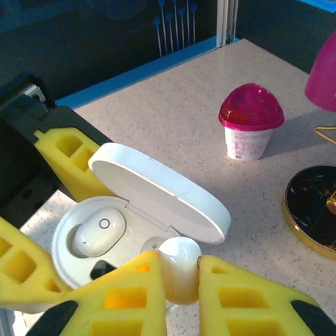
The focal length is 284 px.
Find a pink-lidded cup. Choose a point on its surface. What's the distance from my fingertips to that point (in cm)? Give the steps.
Where the fingertips would meet: pixel (183, 270), depth ≈ 9.3 cm
Pink-lidded cup: pixel (251, 123), depth ≈ 42.1 cm
Forward = object depth − fingertip depth = 42.1 − 9.3 = 32.8 cm
Right of the fingertips ≈ 10.7 cm
Down from the fingertips ≈ -9.8 cm
Total distance = √(forward² + right² + down²) = √(32.8² + 10.7² + (-9.8)²) = 35.9 cm
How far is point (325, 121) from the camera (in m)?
0.555
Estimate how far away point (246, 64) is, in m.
0.702
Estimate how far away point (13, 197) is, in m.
0.158
